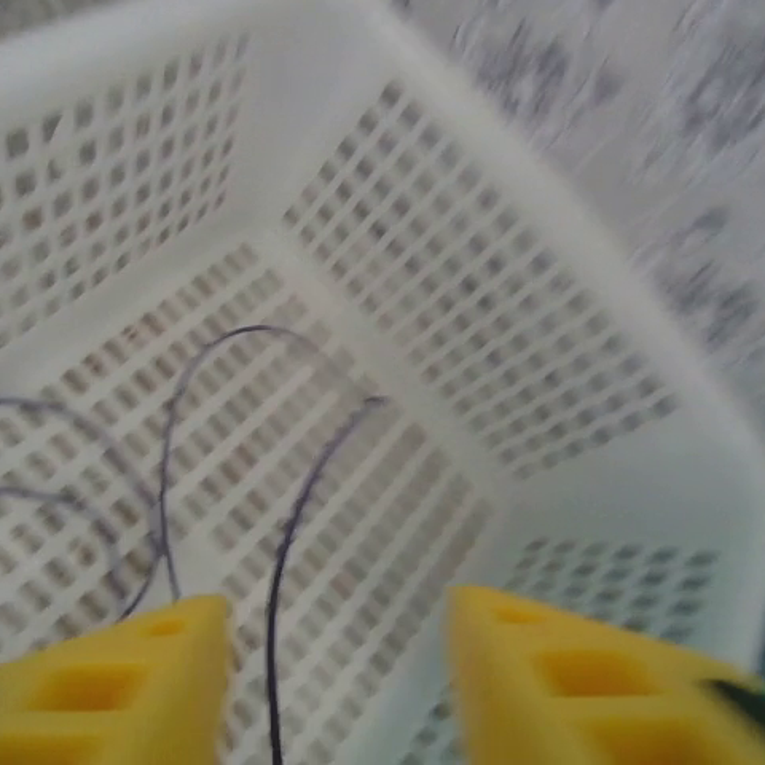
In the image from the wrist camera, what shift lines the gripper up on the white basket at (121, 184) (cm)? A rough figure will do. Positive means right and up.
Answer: [-7, 5]
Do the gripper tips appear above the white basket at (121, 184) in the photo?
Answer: no
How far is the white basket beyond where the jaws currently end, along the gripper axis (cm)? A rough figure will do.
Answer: 13
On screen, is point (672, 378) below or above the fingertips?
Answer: above
